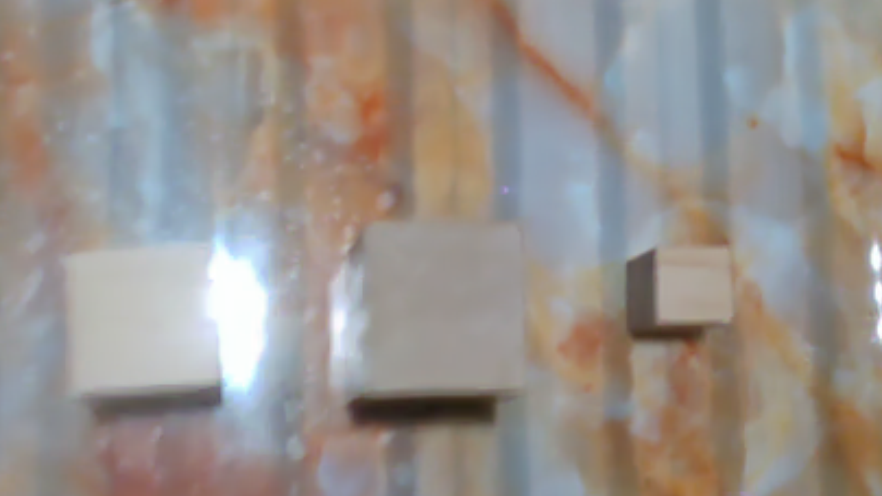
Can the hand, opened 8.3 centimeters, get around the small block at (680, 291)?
yes
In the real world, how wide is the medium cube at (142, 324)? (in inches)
approximately 2.0 inches
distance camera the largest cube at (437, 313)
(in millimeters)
approximately 336 millimeters
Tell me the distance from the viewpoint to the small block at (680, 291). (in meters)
approximately 0.380 meters
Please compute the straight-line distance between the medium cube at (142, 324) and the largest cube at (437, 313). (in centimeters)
approximately 10.1 centimeters
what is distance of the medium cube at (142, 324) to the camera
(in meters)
approximately 0.336 meters
